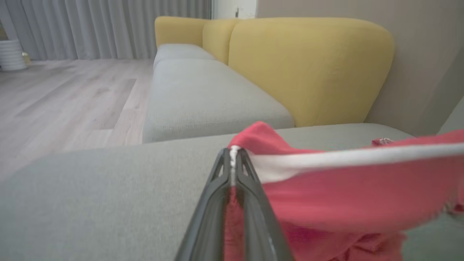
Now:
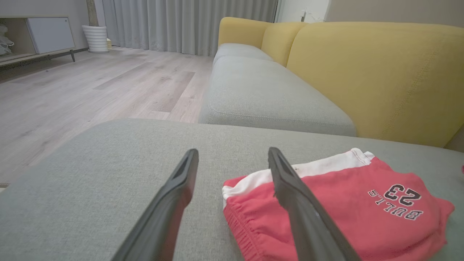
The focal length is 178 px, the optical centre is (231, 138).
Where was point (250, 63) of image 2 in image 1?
[191, 65]
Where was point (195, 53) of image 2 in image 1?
[134, 57]
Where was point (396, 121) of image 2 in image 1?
[323, 106]
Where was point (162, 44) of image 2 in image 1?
[93, 51]
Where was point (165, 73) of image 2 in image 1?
[102, 84]
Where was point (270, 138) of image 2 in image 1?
[213, 148]
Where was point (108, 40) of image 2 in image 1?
[24, 55]
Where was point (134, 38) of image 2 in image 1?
[58, 48]
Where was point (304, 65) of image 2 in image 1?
[243, 61]
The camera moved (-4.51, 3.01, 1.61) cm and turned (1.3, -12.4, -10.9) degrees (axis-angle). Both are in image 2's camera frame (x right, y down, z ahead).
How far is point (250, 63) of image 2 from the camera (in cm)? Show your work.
Same point in image 1: (191, 65)
Lens distortion: small
Without the rotation = (191, 65) rotated by (-1.3, 12.4, 10.9) degrees = (244, 68)
Disparity in x = 244 - 250 = -6 px, too small to triangulate
Depth by eye ~ 117.3 cm
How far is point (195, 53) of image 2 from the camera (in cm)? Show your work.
Same point in image 1: (134, 57)
Lens distortion: small
Without the rotation = (134, 57) rotated by (-1.3, 12.4, 10.9) degrees = (194, 56)
Disparity in y = 56 - 53 = 3 px, too small to triangulate
Depth by eye ~ 345.5 cm
